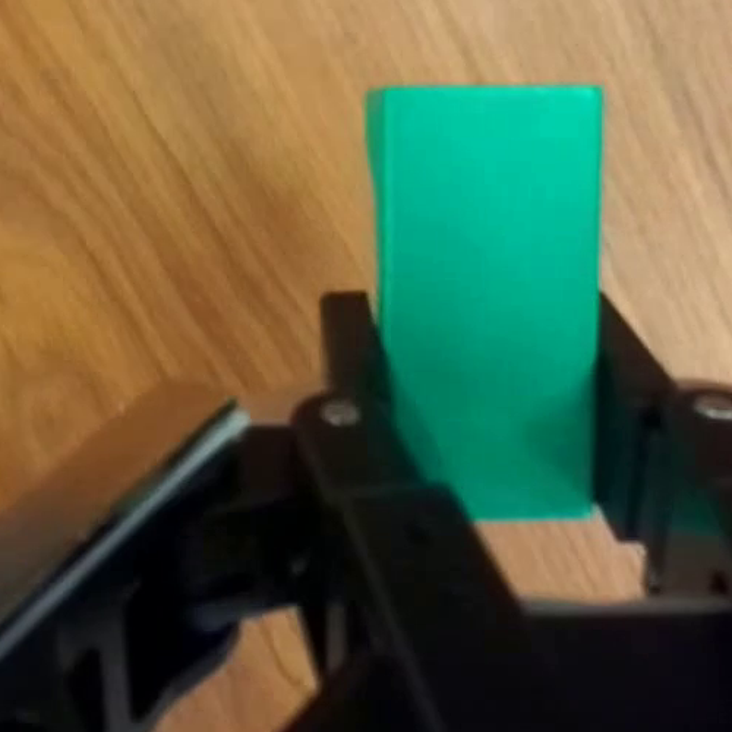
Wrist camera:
Would a 0.06 metres slot accommodate the green block at column 482, row 152 widthwise? Return a boolean.
true
How long is the green block at column 482, row 152 from one end to the other (m)?
It comes to about 0.060 metres.
Range to the green block at column 482, row 152 (m)?
It's 0.146 metres away.
